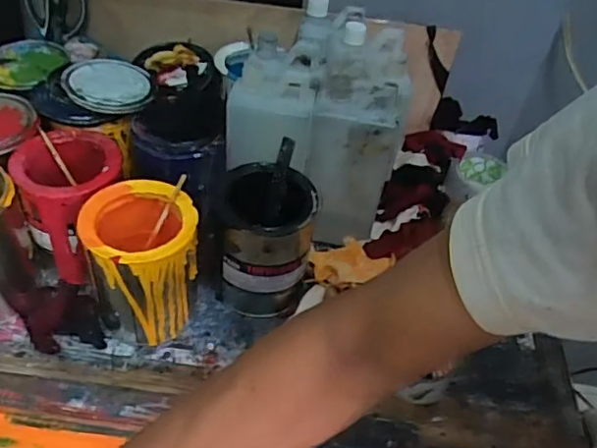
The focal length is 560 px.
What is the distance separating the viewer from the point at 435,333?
0.32 metres

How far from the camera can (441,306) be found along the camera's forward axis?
1.022 ft

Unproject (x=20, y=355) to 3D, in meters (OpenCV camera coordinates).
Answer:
(-0.287, 0.135, 0.573)

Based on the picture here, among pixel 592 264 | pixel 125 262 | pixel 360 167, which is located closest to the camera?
pixel 592 264

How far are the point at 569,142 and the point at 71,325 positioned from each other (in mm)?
513

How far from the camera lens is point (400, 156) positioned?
786 millimetres

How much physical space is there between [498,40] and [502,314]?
2.196 feet

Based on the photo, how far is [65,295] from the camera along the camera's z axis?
61.8cm

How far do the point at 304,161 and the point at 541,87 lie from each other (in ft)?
1.72

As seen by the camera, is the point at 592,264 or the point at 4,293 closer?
the point at 592,264

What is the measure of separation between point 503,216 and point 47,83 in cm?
53.9

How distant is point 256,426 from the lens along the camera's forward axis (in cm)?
36.3

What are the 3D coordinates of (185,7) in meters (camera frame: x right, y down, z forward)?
(-0.160, -0.306, 0.786)

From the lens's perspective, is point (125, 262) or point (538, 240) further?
point (125, 262)

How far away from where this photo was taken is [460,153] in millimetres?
813

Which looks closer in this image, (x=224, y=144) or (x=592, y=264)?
(x=592, y=264)

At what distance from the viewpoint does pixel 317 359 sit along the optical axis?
353 mm

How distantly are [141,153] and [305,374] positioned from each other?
0.37 m

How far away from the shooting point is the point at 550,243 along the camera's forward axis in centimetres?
27.0

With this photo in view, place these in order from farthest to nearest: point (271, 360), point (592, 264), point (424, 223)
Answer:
point (424, 223) → point (271, 360) → point (592, 264)

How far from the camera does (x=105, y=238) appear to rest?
633mm

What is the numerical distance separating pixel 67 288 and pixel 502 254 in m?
0.50

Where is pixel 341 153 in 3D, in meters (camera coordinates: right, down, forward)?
(0.048, -0.079, 0.625)
